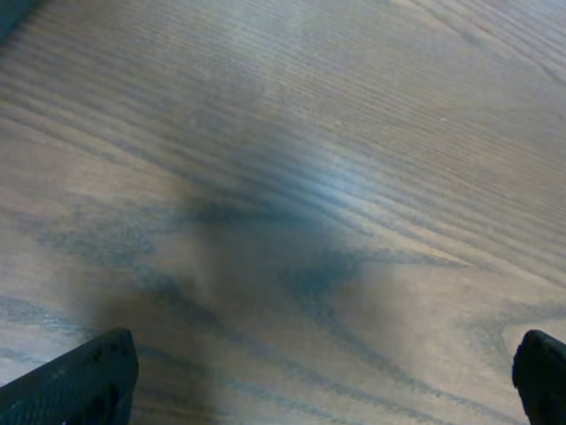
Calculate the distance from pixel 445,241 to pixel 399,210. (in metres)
0.034

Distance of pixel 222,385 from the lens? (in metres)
0.180

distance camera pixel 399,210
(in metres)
0.231

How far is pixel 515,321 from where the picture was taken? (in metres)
0.226

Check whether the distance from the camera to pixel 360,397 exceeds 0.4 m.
Nope

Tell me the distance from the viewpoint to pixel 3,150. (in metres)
0.190

